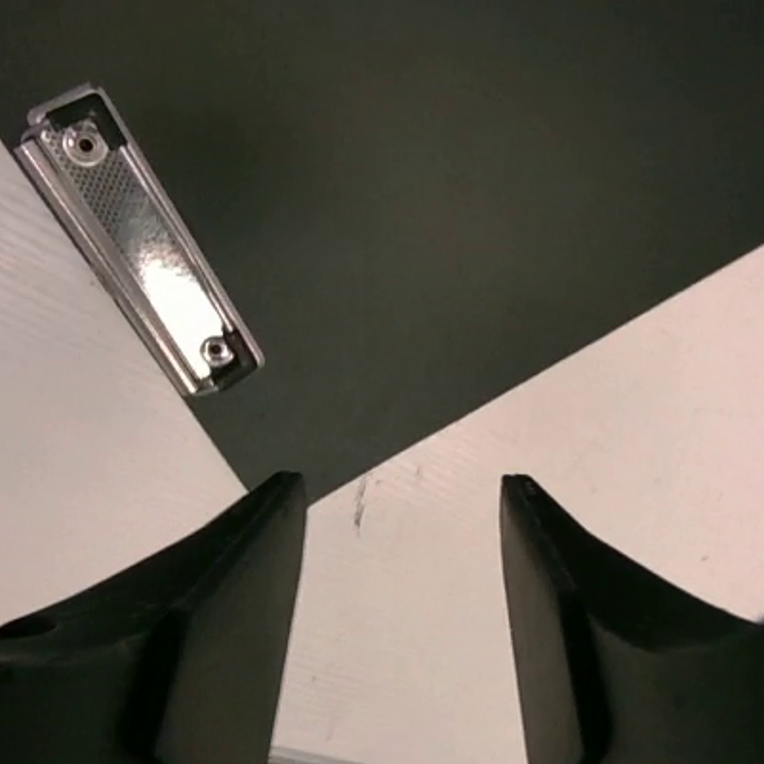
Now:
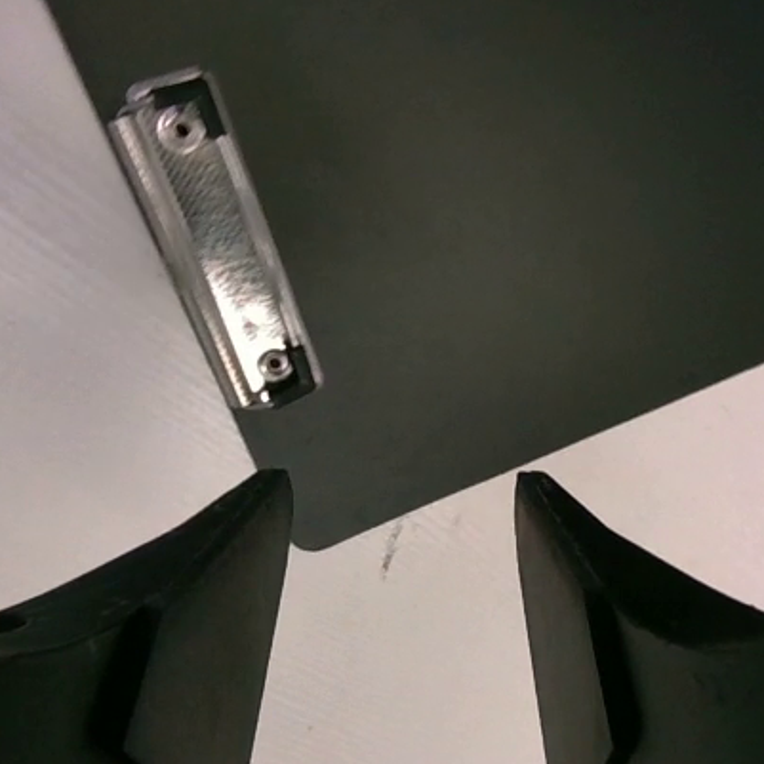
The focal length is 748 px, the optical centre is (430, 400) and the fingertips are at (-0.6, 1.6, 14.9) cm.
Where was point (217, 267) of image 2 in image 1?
[144, 267]
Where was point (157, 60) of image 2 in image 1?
[49, 84]
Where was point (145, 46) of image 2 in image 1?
[36, 75]
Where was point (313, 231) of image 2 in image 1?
[227, 221]
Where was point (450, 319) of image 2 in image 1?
[378, 284]
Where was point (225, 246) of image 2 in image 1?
[148, 247]
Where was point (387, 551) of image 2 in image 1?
[357, 508]
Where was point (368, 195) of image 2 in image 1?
[275, 180]
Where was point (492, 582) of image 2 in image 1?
[461, 523]
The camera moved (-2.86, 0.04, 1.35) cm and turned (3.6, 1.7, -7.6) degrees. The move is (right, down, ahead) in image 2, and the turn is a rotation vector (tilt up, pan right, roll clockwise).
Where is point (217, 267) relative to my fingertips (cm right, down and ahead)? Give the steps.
Match in image 1: (144, 267)
Lens distortion: small
Corrected for the turn = (144, 267) rotated by (-3.6, -1.7, 7.6) degrees = (139, 276)
Shift in x = 139 − 217 = -78 px
Pixels from centre = 139 − 430 = -291 px
Depth = (focal length × move right − pixels from centre × move ahead) / shift = (748 × (-2.86) − (-291) × 1.35) / (-78) = (-2139.28 − (-392.85)) / (-78) = -1746.43 / (-78) = 22.4 cm
Right of the camera = (x − centre x) × depth / focal length = (217 − 430) × 22.4 / 748 = -6.4 cm
Down from the camera = (y − centre y) × depth / focal length = (267 − 400) × 22.4 / 748 = -4.0 cm
From the fingertips = (right, down, depth) − fingertips = (-6.4, -4.0, 22.4) − (-0.6, 1.6, 14.9) = (-5.8, -5.6, 7.5) cm
Between the fingers? no
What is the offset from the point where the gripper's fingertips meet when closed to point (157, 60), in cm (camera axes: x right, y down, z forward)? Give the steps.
Match in image 1: (49, 84)
Lens distortion: small
Corrected for the turn = (49, 84) rotated by (-3.6, -1.7, 7.6) degrees = (73, 86)
Shift in x = 73 − 157 = -84 px
Pixels from centre = 73 − 430 = -357 px
Depth = (focal length × move right − pixels from centre × move ahead) / shift = (748 × (-2.86) − (-357) × 1.35) / (-84) = (-2139.28 − (-481.95)) / (-84) = -1657.33 / (-84) = 19.7 cm
Right of the camera = (x − centre x) × depth / focal length = (157 − 430) × 19.7 / 748 = -7.2 cm
Down from the camera = (y − centre y) × depth / focal length = (60 − 400) × 19.7 / 748 = -9.0 cm
From the fingertips = (right, down, depth) − fingertips = (-7.2, -9.0, 19.7) − (-0.6, 1.6, 14.9) = (-6.6, -10.6, 4.8) cm
Between the fingers? no
